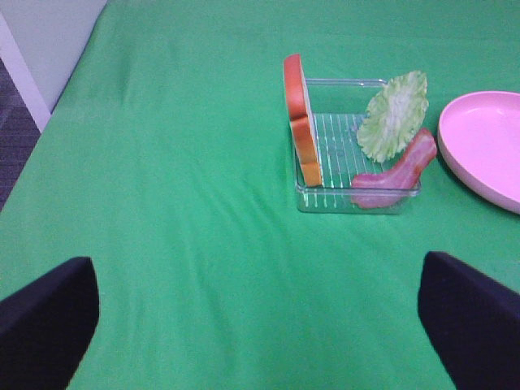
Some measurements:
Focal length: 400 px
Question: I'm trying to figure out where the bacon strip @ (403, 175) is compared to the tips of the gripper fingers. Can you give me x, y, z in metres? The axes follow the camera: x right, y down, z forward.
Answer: (0.163, -0.034, 0.331)

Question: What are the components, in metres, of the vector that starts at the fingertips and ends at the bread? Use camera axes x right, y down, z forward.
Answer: (0.040, -0.117, 0.290)

